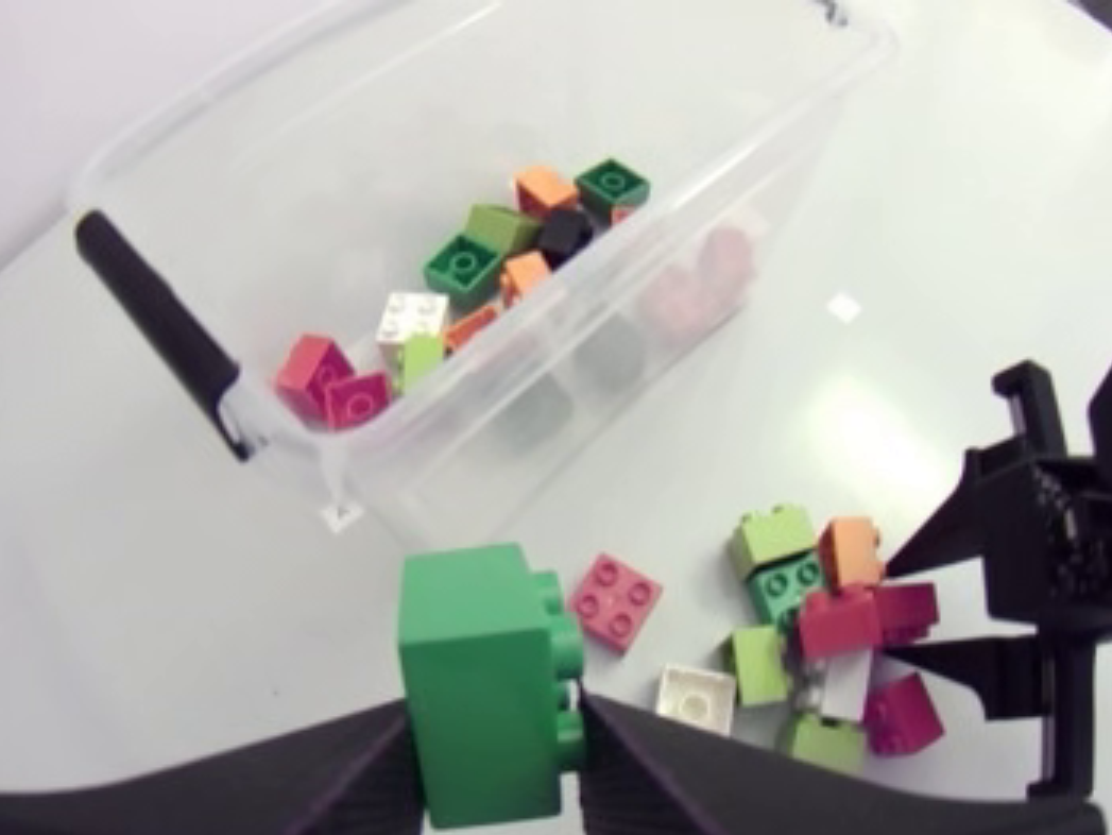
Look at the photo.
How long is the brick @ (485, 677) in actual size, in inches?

roughly 1.7 in

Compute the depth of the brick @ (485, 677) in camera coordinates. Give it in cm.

roughly 9.6 cm

